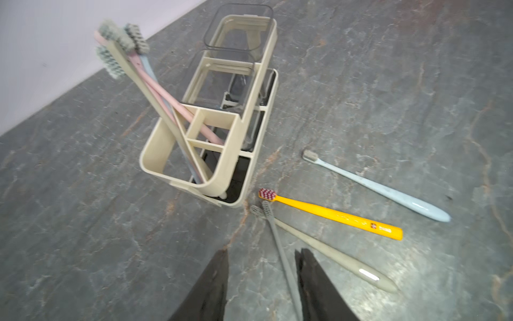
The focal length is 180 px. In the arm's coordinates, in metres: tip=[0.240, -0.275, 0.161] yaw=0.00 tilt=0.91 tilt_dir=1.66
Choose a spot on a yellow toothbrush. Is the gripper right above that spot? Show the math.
Yellow toothbrush: pixel (373, 226)
Going straight down, the gripper lands at: (271, 252)
Error right in the image: about 0.123 m
Error up in the image: about 0.027 m
Image right, in the arm's axes = (cos(yaw), sin(yaw)) = (cos(0.00), sin(0.00)) = (1.000, 0.000)
Image up, in the arm's axes = (-sin(yaw), cos(yaw)) = (0.000, 1.000)
Move = error right * image right + error up * image up = 0.123 * (1.000, 0.000) + 0.027 * (0.000, 1.000) = (0.123, 0.027) m
New position = tip + move = (0.240, -0.275) + (0.123, 0.027) = (0.363, -0.248) m
Distance to move = sqrt(0.123^2 + 0.027^2) = 0.126 m
Lined up (within 0.02 m)? 0.126 >= 0.02, so no
